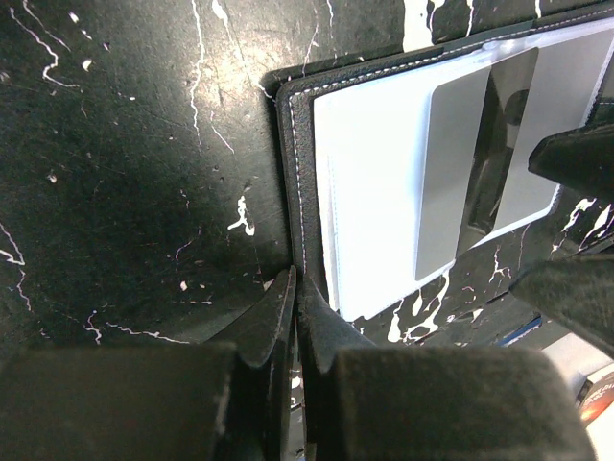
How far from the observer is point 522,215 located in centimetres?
19.0

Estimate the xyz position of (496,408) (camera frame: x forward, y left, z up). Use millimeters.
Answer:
(31, -16, -14)

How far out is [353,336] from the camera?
0.277 ft

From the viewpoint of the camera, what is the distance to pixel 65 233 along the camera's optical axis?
4.00 inches

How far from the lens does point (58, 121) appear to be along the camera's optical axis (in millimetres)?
87

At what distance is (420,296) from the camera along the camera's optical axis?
0.205 meters

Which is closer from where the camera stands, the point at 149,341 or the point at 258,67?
the point at 258,67

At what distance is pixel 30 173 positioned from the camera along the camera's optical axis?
0.296ft

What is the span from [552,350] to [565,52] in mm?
348

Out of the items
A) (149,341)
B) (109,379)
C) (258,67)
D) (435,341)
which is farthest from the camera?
(435,341)

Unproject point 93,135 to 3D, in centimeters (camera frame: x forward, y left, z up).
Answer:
(9.2, 5.1, 2.4)

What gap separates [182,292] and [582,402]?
0.703 metres

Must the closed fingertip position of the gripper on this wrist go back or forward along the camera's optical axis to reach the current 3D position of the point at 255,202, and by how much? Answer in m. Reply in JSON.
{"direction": "back", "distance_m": 0.025}

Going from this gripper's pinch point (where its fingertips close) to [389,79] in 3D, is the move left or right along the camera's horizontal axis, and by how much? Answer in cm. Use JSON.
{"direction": "right", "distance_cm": 2.8}

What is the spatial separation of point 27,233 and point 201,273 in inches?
2.03

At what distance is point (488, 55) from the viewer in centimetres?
12.4

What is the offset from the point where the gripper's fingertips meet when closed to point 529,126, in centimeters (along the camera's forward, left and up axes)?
(0.3, -9.6, 6.3)

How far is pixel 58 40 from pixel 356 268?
11.2 centimetres

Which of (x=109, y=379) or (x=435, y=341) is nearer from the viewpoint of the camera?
(x=109, y=379)

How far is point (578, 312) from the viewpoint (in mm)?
98

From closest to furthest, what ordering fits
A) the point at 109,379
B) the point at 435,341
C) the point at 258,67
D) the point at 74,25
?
the point at 109,379, the point at 74,25, the point at 258,67, the point at 435,341

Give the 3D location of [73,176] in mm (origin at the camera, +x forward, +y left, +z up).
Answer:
(95, 58, 14)

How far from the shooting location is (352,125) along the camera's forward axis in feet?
0.366

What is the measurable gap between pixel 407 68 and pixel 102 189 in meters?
0.094

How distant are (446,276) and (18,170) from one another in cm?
19.2

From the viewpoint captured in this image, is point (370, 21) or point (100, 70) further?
point (370, 21)

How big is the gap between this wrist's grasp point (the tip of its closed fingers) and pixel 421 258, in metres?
0.055
